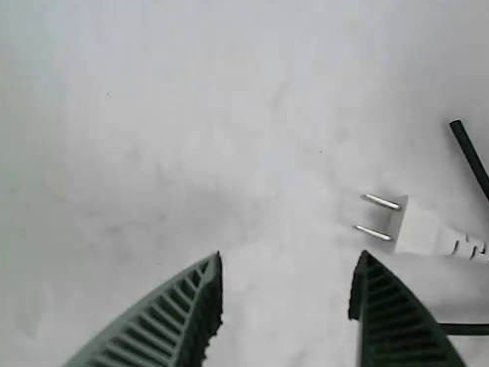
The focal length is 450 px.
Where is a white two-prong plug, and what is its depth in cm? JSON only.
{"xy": [416, 231], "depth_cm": 17.5}
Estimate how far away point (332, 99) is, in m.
0.194
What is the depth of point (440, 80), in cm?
19.3
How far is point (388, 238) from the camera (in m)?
0.178
